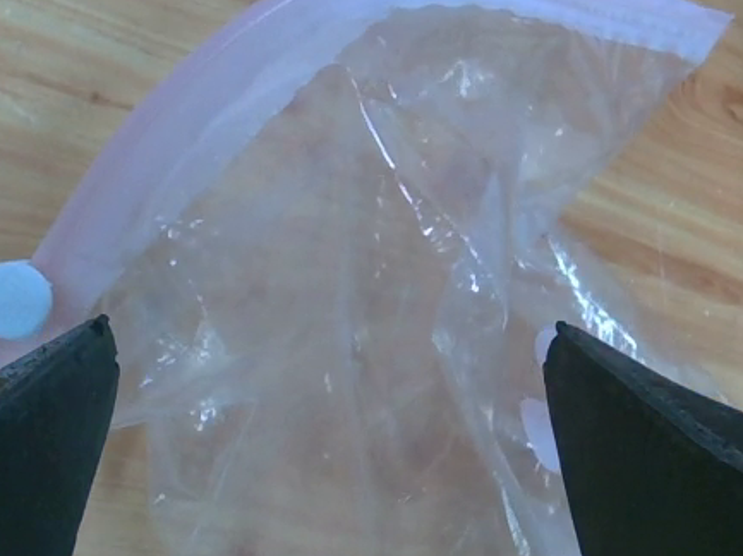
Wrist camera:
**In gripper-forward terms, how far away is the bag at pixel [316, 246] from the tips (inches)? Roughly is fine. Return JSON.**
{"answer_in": 3}

